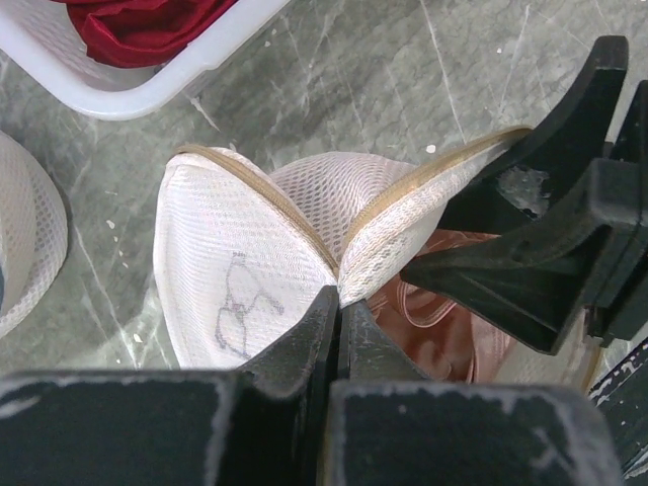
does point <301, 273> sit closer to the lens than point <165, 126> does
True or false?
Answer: true
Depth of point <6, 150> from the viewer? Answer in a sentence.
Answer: Point <6, 150> has a depth from the camera of 10.2 inches.
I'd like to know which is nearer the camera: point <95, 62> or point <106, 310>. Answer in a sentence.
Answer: From the camera's viewpoint, the closer of point <95, 62> and point <106, 310> is point <95, 62>.
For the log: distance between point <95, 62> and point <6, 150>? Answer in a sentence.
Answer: A straight line from point <95, 62> to point <6, 150> would be 2.8 inches long.
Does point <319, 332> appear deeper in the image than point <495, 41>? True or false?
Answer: false
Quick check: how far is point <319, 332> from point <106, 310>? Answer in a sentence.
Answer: Point <319, 332> and point <106, 310> sit about 10.4 inches from each other.
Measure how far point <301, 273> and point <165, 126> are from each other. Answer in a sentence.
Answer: As the crow flies, point <301, 273> to point <165, 126> is 8.7 inches.
